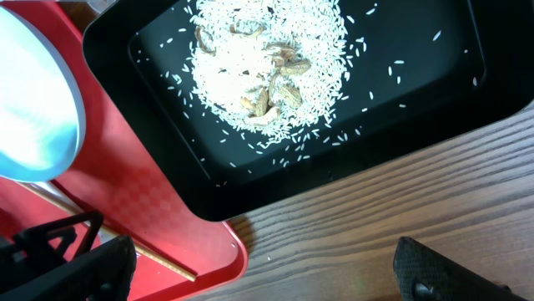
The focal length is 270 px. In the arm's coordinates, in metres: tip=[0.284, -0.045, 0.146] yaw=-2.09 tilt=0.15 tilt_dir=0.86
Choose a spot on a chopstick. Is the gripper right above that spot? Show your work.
Chopstick: at (45, 195)
Going straight down, the gripper lands at: (292, 121)
Error right in the picture ≈ -0.285 m
Error up in the picture ≈ -0.102 m
Picture right, in the arm's axes = (cos(yaw), sin(yaw)) = (cos(-2.09), sin(-2.09)) = (-0.496, -0.868)
Picture up, in the arm's axes = (-sin(yaw), cos(yaw)) = (0.868, -0.496)
Move = error right × picture right + error up × picture up = -0.285 × (-0.496, -0.868) + (-0.102) × (0.868, -0.496) = (0.053, 0.298) m
Goal = tip + move = (0.284, -0.045) + (0.053, 0.298) = (0.337, 0.253) m
Length of the move = √(0.053² + 0.298²) = 0.303 m
Lined up (within 0.02 m)? 0.303 ≥ 0.02, so no
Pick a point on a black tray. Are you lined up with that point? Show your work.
Black tray: at (486, 26)
Going straight down, the gripper lands at: (292, 121)
Error right in the picture ≈ 0.128 m
Error up in the picture ≈ 0.075 m
Picture right, in the arm's axes = (cos(yaw), sin(yaw)) = (cos(-2.09), sin(-2.09)) = (-0.496, -0.868)
Picture up, in the arm's axes = (-sin(yaw), cos(yaw)) = (0.868, -0.496)
Move = error right × picture right + error up × picture up = 0.128 × (-0.496, -0.868) + 0.075 × (0.868, -0.496) = (0.002, -0.148) m
Goal = tip + move = (0.284, -0.045) + (0.002, -0.148) = (0.286, -0.193) m
Length of the move = √(0.002² + (-0.148)²) = 0.148 m
Lined up (within 0.02 m)? 0.148 ≥ 0.02, so no
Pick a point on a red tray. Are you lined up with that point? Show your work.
Red tray: at (113, 181)
Going straight down, the gripper lands at: (292, 121)
Error right in the picture ≈ -0.196 m
Error up in the picture ≈ -0.080 m
Picture right, in the arm's axes = (cos(yaw), sin(yaw)) = (cos(-2.09), sin(-2.09)) = (-0.496, -0.868)
Picture up, in the arm's axes = (-sin(yaw), cos(yaw)) = (0.868, -0.496)
Move = error right × picture right + error up × picture up = -0.196 × (-0.496, -0.868) + (-0.080) × (0.868, -0.496) = (0.028, 0.210) m
Goal = tip + move = (0.284, -0.045) + (0.028, 0.210) = (0.312, 0.165) m
Length of the move = √(0.028² + 0.210²) = 0.212 m
Lined up (within 0.02 m)? 0.212 ≥ 0.02, so no
